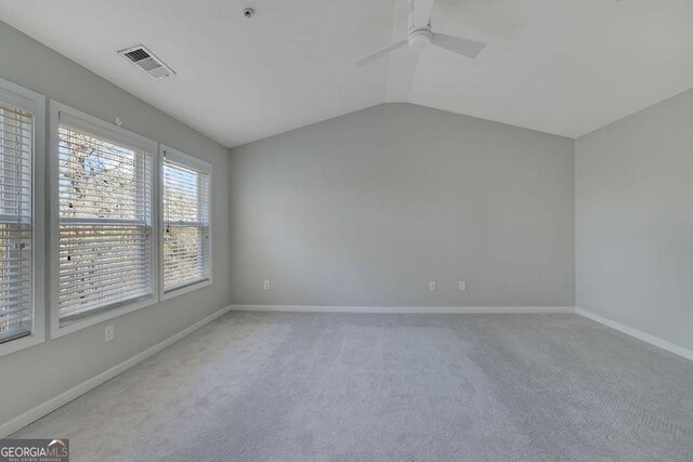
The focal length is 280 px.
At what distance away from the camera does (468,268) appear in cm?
404

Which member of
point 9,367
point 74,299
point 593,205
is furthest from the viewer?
point 593,205

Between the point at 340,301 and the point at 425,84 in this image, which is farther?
the point at 340,301

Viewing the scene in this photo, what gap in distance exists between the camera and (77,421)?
1759mm

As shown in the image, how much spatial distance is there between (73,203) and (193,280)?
160 centimetres

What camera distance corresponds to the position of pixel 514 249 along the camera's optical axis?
402cm

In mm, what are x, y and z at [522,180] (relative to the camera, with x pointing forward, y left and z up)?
(4016, -2498, 722)

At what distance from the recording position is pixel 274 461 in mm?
1460

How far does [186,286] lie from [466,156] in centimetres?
401

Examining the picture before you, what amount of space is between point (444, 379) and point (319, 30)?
9.80 feet

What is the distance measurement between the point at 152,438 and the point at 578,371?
10.3 ft

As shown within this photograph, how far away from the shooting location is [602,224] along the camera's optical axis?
3.54m

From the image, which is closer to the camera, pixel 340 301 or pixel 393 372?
pixel 393 372

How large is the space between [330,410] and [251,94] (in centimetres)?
300

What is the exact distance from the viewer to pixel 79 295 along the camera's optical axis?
6.79 ft

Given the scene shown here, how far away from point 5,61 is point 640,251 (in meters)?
5.50

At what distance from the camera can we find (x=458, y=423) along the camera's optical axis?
1.74 meters

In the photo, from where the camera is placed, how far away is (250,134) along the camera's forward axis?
395 centimetres

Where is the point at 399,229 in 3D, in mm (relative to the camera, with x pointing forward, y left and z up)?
(4086, -759, 16)

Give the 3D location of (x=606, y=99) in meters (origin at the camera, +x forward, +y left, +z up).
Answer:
(2.96, -2.72, 1.38)

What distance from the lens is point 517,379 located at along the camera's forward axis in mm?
2258

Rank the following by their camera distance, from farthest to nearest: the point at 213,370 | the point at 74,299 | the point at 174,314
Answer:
the point at 174,314 → the point at 213,370 → the point at 74,299

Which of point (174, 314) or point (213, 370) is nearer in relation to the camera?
point (213, 370)
